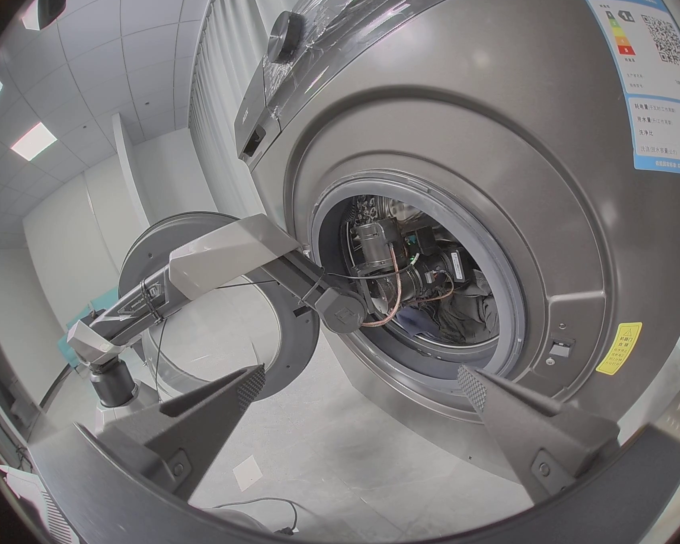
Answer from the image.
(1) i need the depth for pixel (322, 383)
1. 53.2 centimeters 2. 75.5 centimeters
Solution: 2.
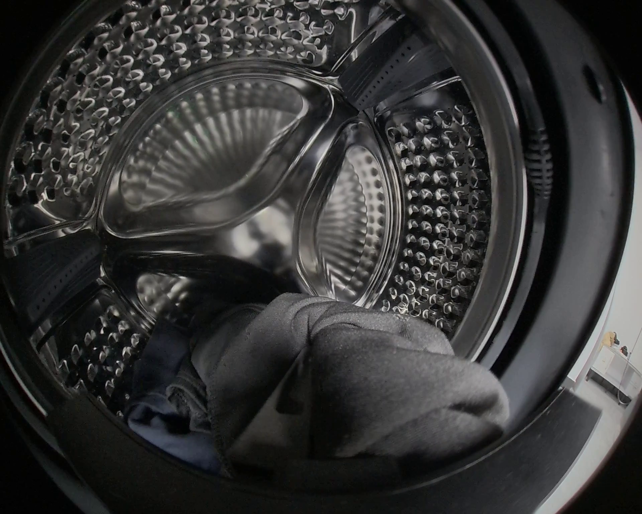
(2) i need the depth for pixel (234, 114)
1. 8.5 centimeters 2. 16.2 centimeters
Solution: 2.
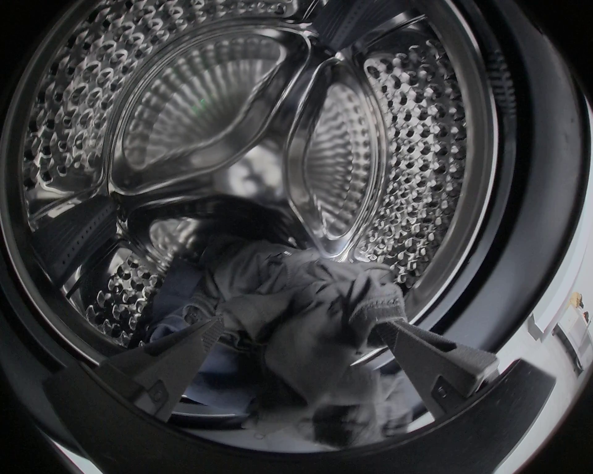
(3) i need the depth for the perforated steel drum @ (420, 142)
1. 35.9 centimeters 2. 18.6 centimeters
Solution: 2.
